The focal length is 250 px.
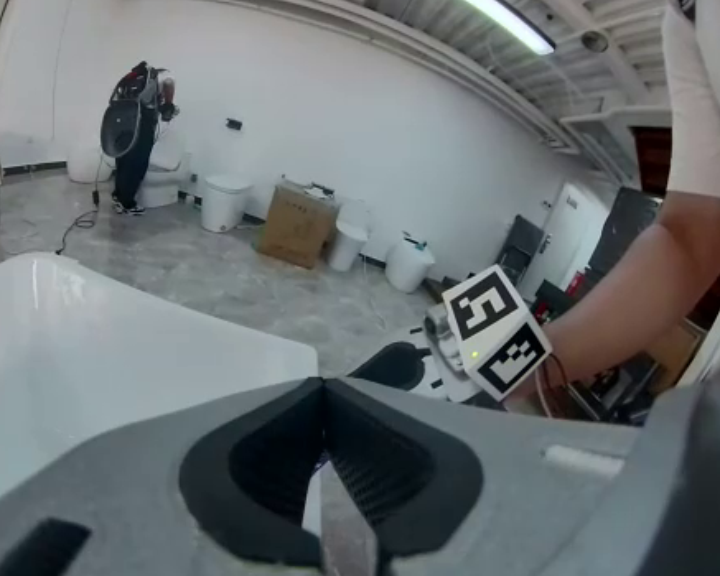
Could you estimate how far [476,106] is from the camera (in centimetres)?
256.6

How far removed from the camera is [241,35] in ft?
5.73

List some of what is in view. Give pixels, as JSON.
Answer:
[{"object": "bathtub", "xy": [42, 336]}, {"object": "standing person", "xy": [144, 139]}]

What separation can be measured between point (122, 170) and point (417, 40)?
3.09 metres

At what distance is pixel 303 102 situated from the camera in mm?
2263

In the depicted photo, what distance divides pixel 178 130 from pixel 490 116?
3.89 m

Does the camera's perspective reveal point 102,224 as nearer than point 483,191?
Yes

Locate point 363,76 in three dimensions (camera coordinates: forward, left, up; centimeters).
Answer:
(223.2, -11.4, 235.5)

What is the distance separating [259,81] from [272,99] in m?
0.27

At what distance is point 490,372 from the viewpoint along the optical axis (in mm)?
188

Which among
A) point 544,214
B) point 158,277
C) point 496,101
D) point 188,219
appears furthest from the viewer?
point 544,214

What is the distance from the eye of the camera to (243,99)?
2.11 m

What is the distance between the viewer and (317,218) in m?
2.10

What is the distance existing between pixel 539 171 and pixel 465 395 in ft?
14.01

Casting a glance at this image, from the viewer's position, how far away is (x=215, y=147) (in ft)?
7.49

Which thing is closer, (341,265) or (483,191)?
(341,265)

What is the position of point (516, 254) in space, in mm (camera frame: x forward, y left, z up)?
(3428, -2312, 448)

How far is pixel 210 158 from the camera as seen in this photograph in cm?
233.0
